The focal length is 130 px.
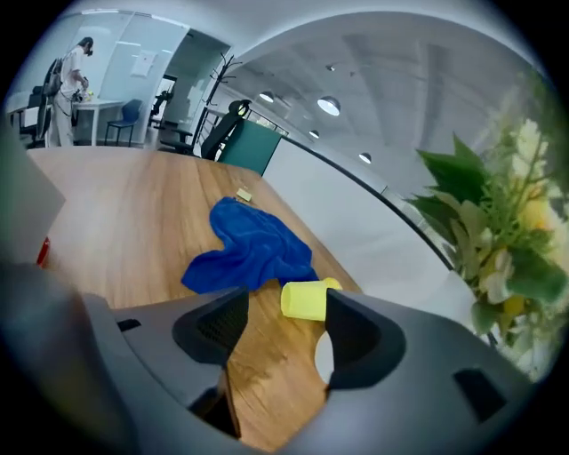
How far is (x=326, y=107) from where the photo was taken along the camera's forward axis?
6.835 ft

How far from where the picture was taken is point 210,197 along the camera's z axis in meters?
0.298

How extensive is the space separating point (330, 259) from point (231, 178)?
0.422 metres

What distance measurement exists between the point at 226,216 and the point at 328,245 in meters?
0.306

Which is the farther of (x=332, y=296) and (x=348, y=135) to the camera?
(x=348, y=135)

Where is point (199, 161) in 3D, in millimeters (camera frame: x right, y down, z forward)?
(-319, -236, 416)

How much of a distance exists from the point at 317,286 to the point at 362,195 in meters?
0.280

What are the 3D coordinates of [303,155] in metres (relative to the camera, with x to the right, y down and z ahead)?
(0.065, -0.263, 0.465)

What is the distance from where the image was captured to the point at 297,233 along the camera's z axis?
0.386 m

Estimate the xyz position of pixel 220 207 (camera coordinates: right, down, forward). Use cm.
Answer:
(-14.1, -3.8, 27.1)

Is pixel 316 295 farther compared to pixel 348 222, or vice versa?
pixel 348 222

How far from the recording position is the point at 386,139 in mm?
3460

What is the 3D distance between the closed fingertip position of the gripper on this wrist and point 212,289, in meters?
0.104

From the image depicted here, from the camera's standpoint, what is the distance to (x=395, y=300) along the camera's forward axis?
266mm

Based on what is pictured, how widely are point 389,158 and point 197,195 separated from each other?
5.685m

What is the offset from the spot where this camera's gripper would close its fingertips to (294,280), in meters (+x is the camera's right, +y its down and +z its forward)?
(0.022, 0.047, 0.126)

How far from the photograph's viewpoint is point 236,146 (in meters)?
0.897

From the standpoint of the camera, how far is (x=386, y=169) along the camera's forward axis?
12.793 feet

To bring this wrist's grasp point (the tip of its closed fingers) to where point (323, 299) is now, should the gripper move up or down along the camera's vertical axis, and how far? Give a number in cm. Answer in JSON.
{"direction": "down", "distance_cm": 5.2}

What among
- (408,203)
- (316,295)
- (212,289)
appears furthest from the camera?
(408,203)

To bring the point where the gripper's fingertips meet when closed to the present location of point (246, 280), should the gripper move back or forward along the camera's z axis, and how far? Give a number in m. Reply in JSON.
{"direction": "forward", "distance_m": 0.078}

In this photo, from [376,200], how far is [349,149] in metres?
5.592

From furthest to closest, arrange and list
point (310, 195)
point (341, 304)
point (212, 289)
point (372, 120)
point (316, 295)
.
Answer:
point (372, 120), point (310, 195), point (316, 295), point (212, 289), point (341, 304)

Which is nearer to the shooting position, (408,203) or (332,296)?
(332,296)

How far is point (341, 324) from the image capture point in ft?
0.216

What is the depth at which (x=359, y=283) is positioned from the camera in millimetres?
337

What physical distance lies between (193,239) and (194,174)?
25.1 centimetres
